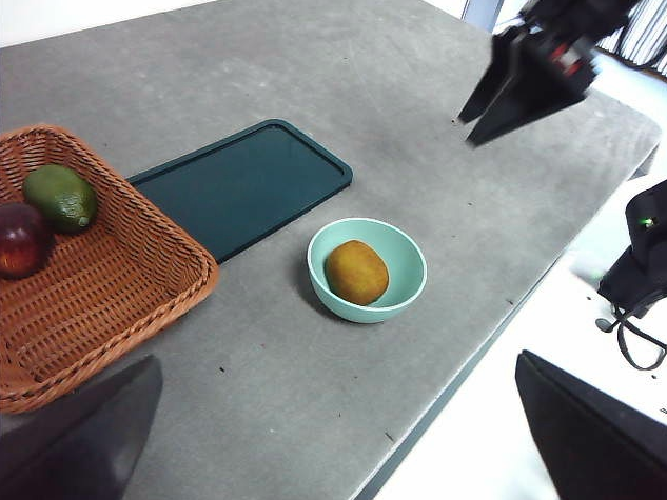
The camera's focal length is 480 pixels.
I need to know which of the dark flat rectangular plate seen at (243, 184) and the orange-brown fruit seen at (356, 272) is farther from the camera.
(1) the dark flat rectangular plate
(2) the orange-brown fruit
(1) the dark flat rectangular plate
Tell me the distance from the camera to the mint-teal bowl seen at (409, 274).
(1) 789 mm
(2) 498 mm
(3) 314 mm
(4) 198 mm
(2) 498 mm
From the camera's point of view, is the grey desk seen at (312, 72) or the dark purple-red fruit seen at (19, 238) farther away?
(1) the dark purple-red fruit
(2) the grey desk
(2) the grey desk
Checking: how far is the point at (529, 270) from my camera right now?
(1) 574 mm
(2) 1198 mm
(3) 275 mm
(1) 574 mm
